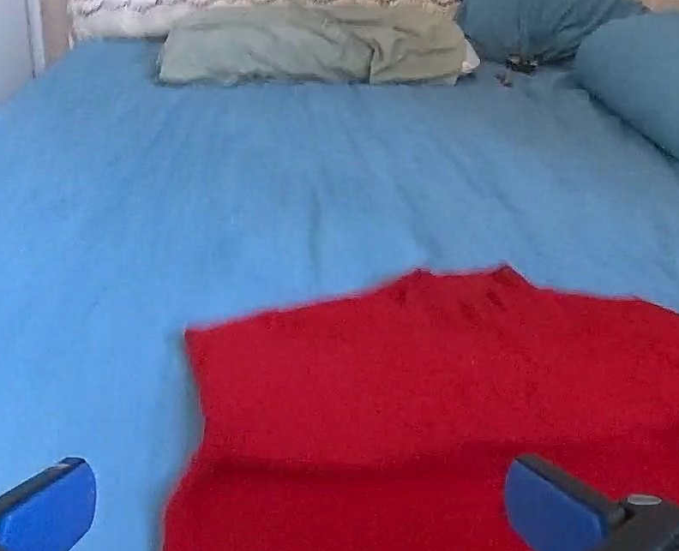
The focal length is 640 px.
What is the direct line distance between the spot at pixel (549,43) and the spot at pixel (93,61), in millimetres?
Approx. 1049 mm.
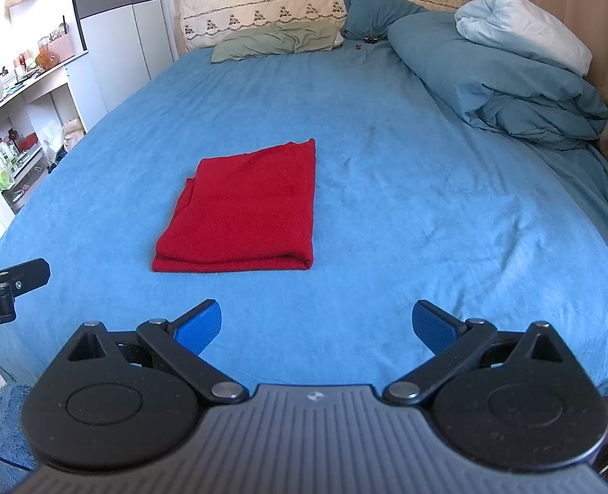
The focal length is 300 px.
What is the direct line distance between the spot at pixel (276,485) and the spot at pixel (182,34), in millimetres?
Approx. 2204 mm.
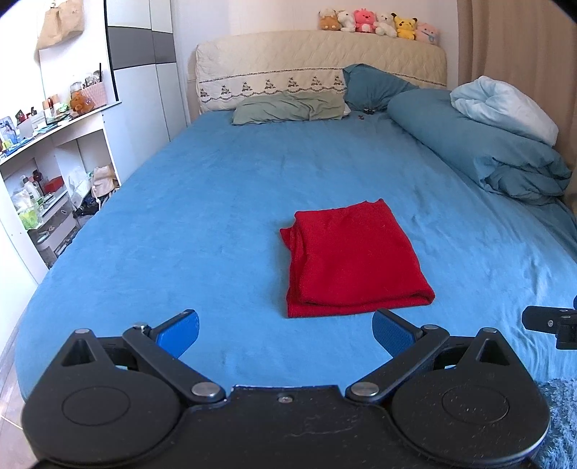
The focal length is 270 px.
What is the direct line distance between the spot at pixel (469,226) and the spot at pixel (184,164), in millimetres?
Approx. 917 mm.
